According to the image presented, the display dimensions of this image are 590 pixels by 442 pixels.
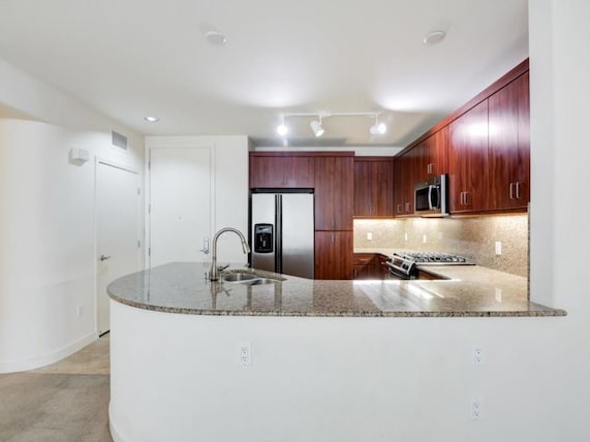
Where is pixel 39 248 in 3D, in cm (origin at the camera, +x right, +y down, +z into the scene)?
(-227, 24, 274)

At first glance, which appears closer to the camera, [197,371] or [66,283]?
[197,371]

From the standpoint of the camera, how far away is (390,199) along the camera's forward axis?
182 inches

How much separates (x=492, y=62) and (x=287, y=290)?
2.25 m

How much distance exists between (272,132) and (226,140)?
2.20 feet

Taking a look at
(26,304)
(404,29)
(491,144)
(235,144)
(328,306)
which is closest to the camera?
(328,306)

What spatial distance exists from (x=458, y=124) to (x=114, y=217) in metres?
3.84

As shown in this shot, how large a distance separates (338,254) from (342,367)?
280 centimetres

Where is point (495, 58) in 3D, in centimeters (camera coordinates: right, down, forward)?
(146, -119, 221)

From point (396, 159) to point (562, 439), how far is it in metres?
3.66

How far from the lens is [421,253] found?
3.78 m

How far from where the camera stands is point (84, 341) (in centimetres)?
318

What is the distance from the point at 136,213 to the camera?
4.12 meters

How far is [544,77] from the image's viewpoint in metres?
1.52

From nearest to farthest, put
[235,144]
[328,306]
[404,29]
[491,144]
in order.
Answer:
[328,306]
[404,29]
[491,144]
[235,144]

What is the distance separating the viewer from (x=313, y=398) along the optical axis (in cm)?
149

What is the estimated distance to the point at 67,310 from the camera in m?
2.99

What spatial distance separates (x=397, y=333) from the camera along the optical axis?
4.88 feet

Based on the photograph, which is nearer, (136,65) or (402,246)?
(136,65)

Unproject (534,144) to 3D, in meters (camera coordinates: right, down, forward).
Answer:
(1.26, -0.40, 1.59)

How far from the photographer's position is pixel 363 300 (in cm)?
162

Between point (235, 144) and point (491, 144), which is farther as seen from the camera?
point (235, 144)

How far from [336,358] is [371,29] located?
1919 mm
